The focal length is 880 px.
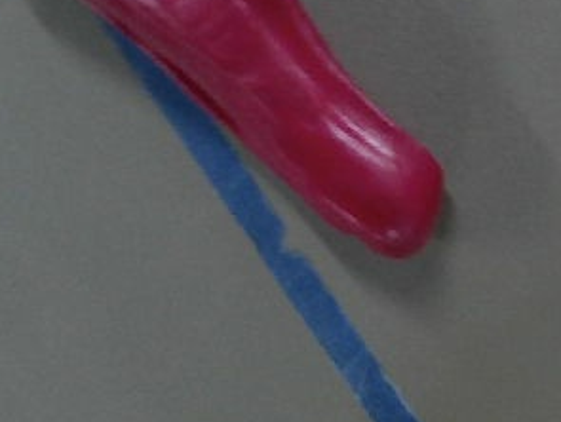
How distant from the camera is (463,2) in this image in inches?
7.89

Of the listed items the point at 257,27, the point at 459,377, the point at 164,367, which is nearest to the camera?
the point at 257,27

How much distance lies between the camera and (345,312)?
21.8cm

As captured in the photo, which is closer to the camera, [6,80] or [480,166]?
[480,166]

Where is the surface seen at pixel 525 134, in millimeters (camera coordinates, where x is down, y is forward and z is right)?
(-18, 200, 57)

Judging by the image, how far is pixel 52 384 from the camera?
244 millimetres

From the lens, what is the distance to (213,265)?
22.6 centimetres

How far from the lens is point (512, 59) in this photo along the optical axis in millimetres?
199

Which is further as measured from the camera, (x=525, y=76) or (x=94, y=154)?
(x=94, y=154)

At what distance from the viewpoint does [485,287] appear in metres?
0.207

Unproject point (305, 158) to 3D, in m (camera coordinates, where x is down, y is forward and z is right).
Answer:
(-0.011, 0.189, 0.005)

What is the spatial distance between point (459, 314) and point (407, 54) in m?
0.064

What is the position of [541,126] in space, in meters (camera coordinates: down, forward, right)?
(-0.020, 0.199, 0.060)

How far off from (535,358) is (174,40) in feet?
0.365

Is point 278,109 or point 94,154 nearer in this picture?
point 278,109

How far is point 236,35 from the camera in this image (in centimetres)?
18.4

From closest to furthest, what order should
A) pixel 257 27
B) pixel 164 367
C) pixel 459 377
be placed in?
pixel 257 27 → pixel 459 377 → pixel 164 367

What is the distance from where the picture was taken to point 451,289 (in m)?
0.210

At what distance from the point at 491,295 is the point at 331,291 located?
39 mm

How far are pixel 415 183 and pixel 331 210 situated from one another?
0.019m

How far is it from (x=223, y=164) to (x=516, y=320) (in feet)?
0.267

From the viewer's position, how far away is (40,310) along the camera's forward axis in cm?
24.2
